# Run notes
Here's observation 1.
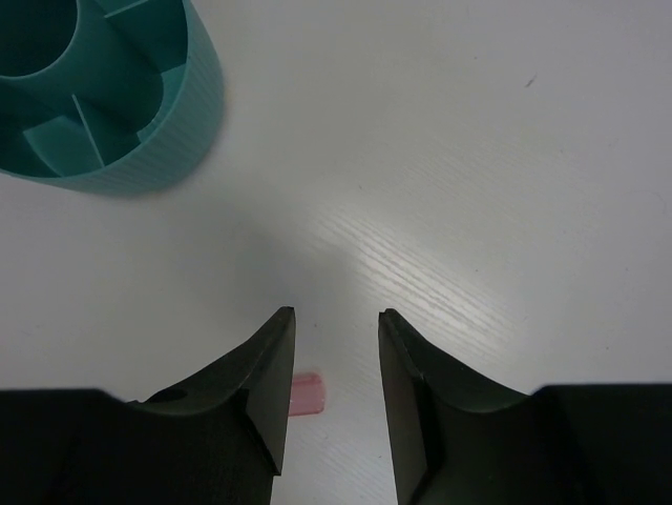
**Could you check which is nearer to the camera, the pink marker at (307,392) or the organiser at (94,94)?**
the organiser

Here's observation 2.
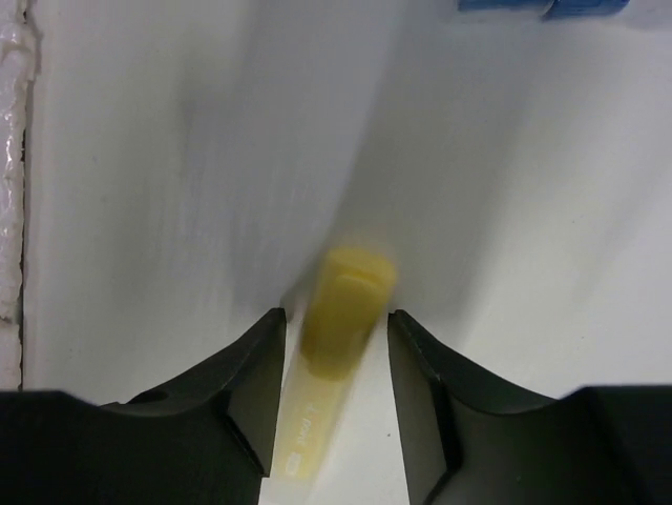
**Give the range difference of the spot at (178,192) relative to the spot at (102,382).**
-32 mm

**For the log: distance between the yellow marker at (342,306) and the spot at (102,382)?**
105 mm

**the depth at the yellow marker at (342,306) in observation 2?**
141 mm

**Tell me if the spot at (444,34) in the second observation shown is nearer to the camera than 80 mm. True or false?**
false

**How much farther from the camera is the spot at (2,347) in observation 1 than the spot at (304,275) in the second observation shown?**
163 mm

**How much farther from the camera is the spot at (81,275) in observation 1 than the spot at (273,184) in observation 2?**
175 mm

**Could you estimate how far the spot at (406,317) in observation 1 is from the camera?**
309 mm

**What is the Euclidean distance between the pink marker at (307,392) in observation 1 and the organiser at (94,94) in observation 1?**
231 mm

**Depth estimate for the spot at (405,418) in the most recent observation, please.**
110 mm

